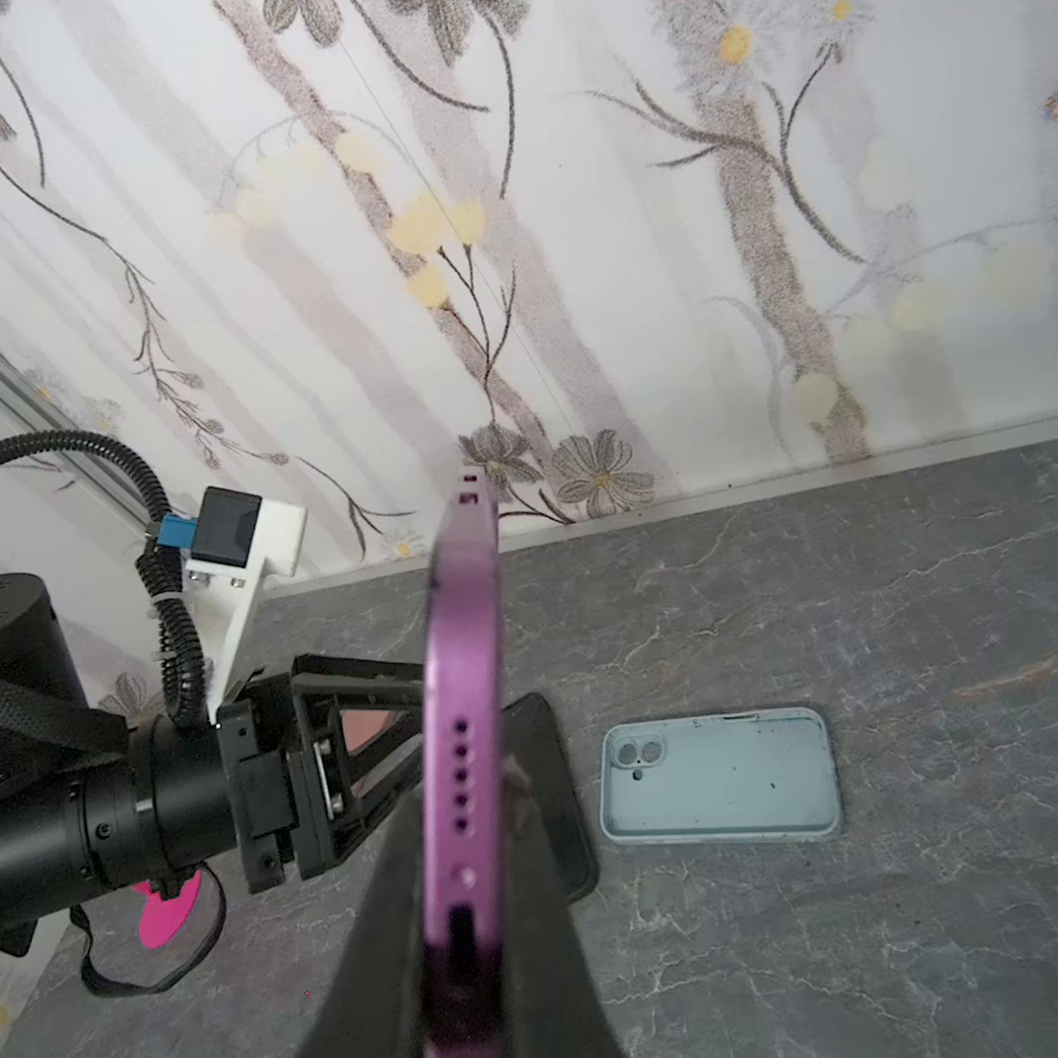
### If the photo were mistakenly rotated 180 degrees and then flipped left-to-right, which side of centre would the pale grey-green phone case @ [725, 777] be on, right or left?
right

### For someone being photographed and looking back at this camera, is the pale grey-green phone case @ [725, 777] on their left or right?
left

